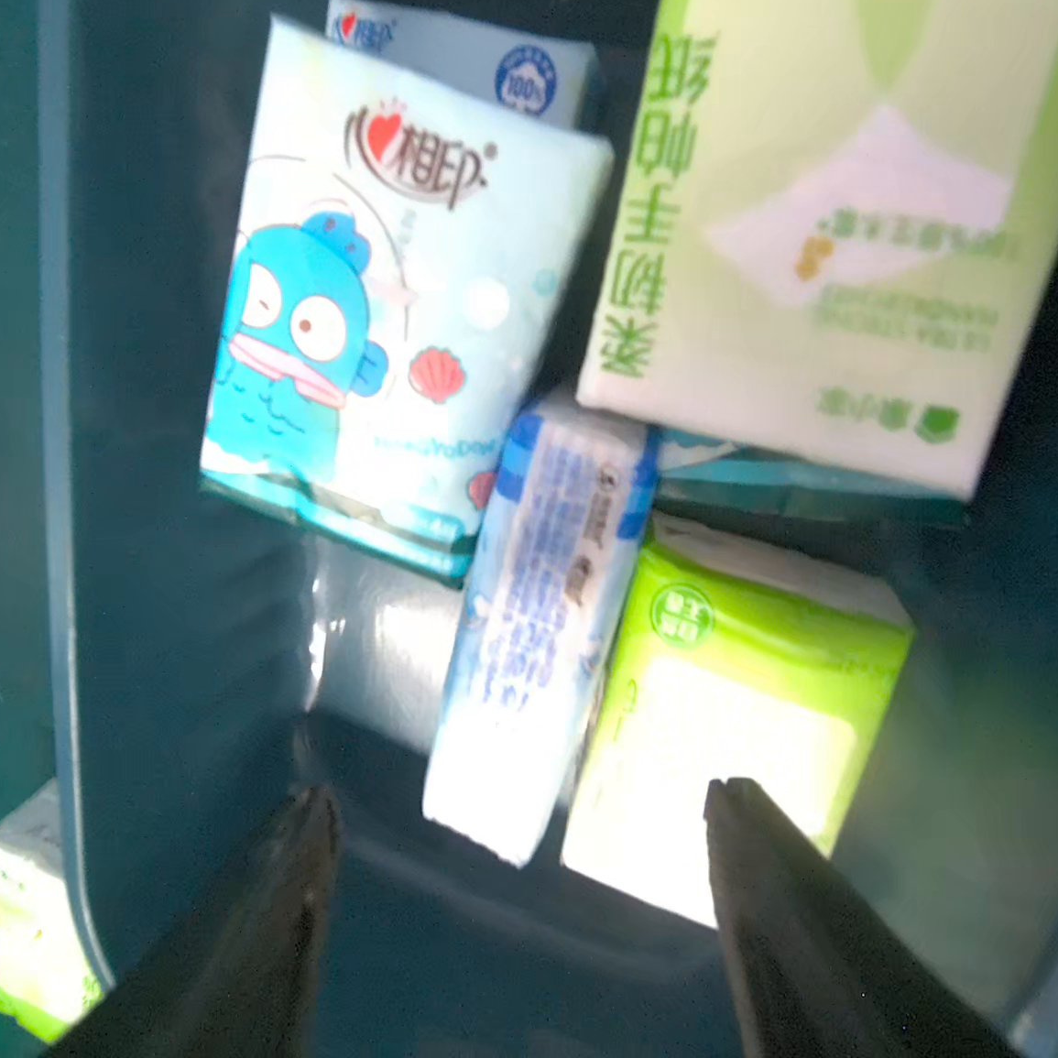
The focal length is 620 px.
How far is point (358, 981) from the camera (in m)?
0.15
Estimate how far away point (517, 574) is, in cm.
10.3
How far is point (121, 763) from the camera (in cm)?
11.9
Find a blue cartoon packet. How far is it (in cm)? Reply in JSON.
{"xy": [387, 321], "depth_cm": 9.8}
